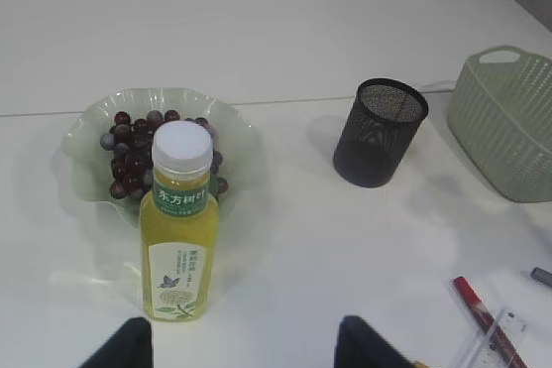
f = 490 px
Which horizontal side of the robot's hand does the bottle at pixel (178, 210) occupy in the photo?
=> left
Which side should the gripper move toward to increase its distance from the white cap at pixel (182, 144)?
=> right
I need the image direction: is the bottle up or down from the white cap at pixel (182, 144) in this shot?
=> down
